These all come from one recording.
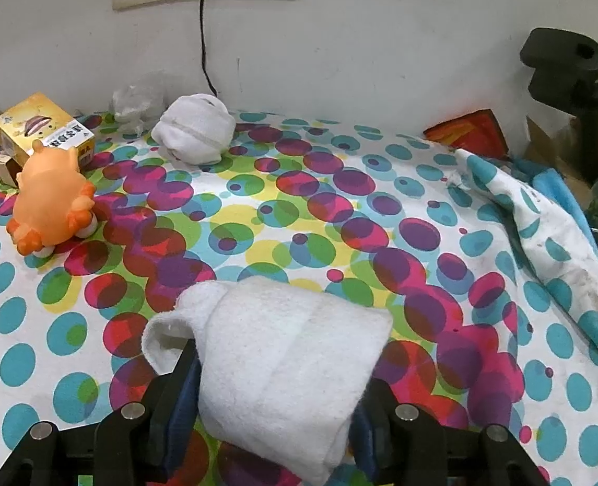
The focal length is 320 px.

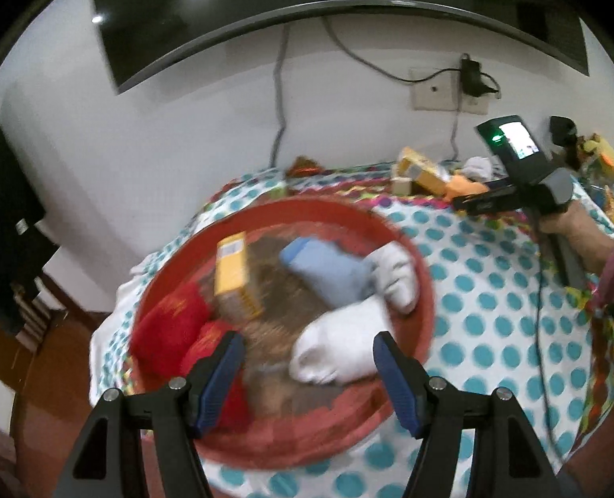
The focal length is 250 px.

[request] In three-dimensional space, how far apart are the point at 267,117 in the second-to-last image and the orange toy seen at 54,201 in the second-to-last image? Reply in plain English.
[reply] The segment joining the point at 267,117 in the second-to-last image and the orange toy seen at 54,201 in the second-to-last image has a length of 21.5 centimeters.
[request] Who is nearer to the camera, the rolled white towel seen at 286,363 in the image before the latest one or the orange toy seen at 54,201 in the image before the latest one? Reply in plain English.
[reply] Between the rolled white towel seen at 286,363 in the image before the latest one and the orange toy seen at 54,201 in the image before the latest one, the lens is nearest to the rolled white towel.
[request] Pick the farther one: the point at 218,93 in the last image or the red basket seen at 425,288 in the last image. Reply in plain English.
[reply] Of the point at 218,93 in the last image and the red basket seen at 425,288 in the last image, the more remote from the camera is the point at 218,93 in the last image.
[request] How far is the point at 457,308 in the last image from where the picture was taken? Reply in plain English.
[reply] The distance from the camera to the point at 457,308 in the last image is 21.1 centimeters.
